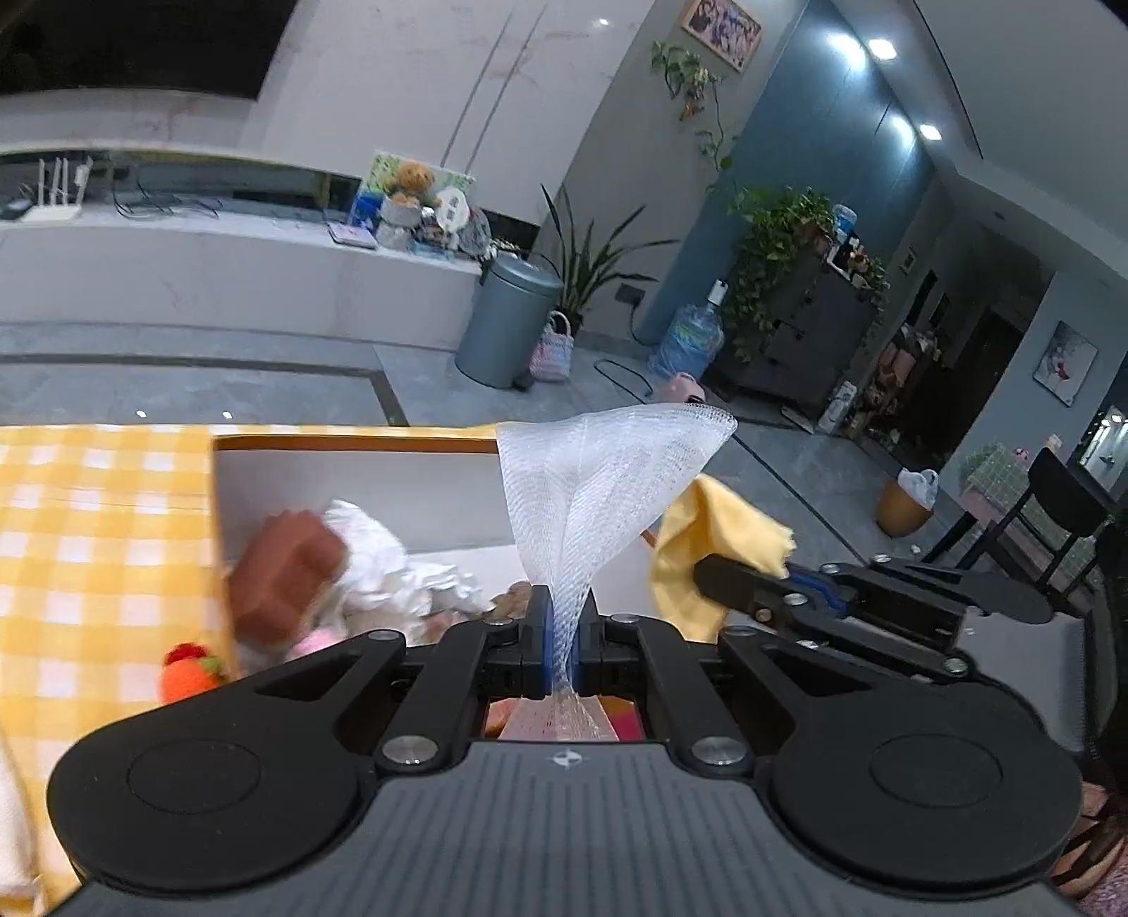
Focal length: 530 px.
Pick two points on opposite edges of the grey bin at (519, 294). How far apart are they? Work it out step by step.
True size ≈ 23.4 cm
Opposite edges: (473, 308), (539, 338)
Size in the image = √((539 - 473)² + (338 - 308)²) = 72 px
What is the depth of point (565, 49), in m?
1.439
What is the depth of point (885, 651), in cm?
12.5
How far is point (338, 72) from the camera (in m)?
1.167
